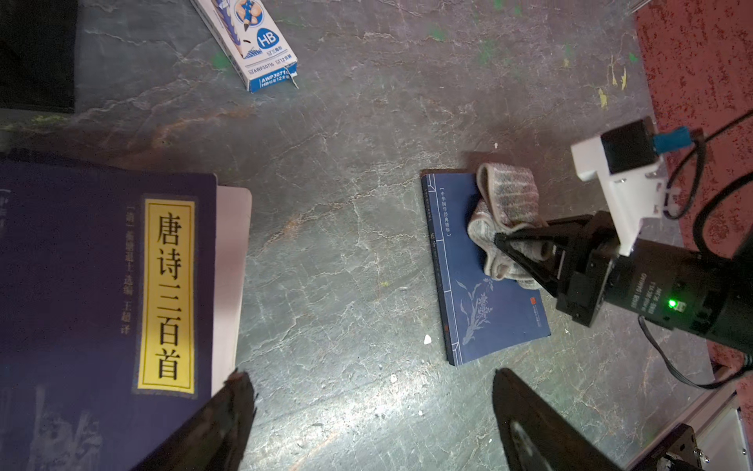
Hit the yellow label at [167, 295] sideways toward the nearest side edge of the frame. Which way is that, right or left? left
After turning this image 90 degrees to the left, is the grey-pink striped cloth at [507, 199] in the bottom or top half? top
